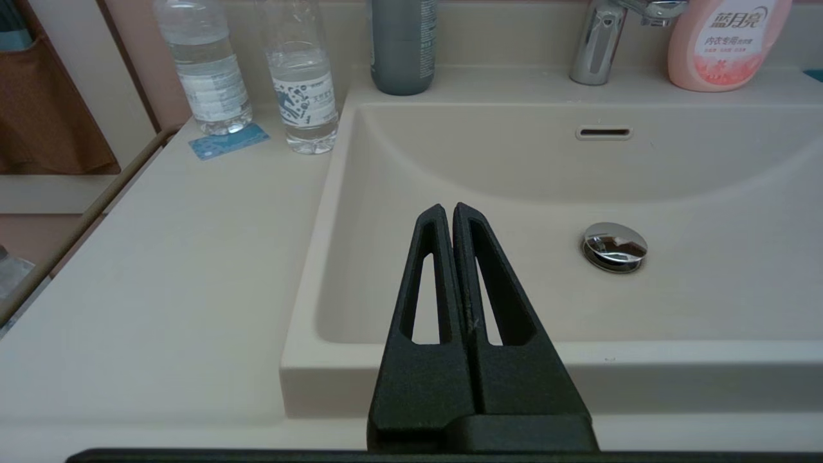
1. How about the chrome drain plug at 614,246, does it exceed 2 inches across?
[a] Yes
[b] No
a
2. I want to know how far the basin at 514,174 is from the camera.
[a] 6.4 inches
[b] 11.2 inches
[c] 19.6 inches
c
3. Estimate the distance from the camera to the chrome drain plug at 614,246.
[a] 26.1 inches
[b] 17.6 inches
b
